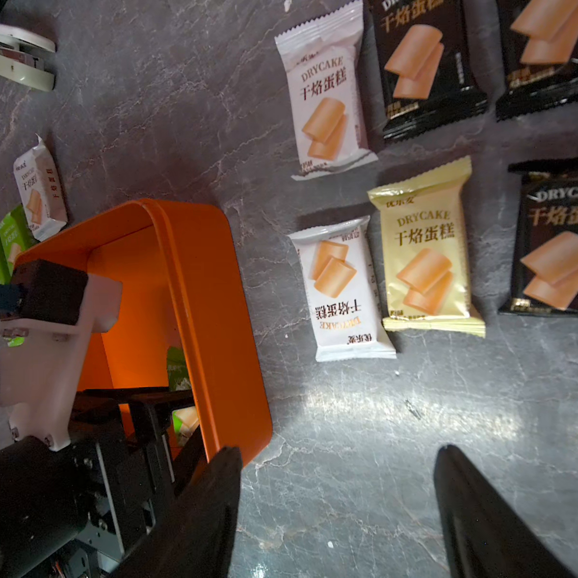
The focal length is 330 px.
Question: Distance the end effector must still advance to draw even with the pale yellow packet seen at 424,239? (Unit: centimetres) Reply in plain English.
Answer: The pale yellow packet seen at 424,239 lies ahead of the gripper tips, along the gripper axis, by 10.5 centimetres.

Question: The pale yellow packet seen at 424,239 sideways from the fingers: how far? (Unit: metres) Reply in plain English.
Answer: Seen from the wrist camera, the pale yellow packet seen at 424,239 is offset from the fingertips by 0.048 metres to the right.

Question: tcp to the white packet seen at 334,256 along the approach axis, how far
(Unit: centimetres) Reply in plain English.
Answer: The white packet seen at 334,256 lies ahead of the gripper tips, along the gripper axis, by 12.2 centimetres.

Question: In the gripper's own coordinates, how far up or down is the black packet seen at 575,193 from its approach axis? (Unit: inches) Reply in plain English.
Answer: For the arm to point straight at the black packet seen at 575,193, its up/down shift in the tool frame is 2.3 inches up.

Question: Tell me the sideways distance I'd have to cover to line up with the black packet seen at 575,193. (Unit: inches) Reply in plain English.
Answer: The side-to-side move that centers the gripper on the black packet seen at 575,193 is 4.1 inches to the right.

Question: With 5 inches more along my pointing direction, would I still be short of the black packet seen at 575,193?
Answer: no

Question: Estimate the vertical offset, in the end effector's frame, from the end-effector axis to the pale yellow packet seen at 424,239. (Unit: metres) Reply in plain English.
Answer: The up/down move of the end effector in its own frame that lines it up with the pale yellow packet seen at 424,239 is 0.030 metres up.

